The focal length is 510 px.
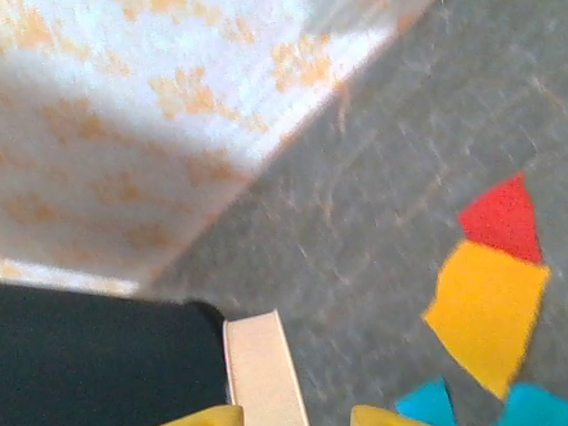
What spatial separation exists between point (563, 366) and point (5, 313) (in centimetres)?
34.7

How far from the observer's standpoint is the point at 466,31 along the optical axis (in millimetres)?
310

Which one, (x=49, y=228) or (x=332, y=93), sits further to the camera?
(x=49, y=228)

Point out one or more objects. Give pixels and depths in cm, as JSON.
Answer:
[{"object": "white handle", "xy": [268, 412], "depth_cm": 15.5}, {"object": "red scrap", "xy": [502, 219], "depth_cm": 26.0}]

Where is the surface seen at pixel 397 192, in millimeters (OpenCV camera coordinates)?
(73, -13, 326)

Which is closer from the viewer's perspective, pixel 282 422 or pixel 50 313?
pixel 282 422

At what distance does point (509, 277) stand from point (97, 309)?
1.013ft

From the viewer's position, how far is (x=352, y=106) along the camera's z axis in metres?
0.38

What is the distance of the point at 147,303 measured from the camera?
0.45 m

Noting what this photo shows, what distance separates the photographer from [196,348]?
16.46 inches

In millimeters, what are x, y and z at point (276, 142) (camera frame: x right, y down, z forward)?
(-7, -62, 452)

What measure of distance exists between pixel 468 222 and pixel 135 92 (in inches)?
10.10

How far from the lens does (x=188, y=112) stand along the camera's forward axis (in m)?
0.41

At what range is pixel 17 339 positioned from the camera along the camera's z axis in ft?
1.12

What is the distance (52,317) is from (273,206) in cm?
19.4

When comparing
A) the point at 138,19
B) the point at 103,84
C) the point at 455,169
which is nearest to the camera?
the point at 455,169

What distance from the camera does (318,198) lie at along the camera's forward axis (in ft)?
1.28

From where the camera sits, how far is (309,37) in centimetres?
36.3
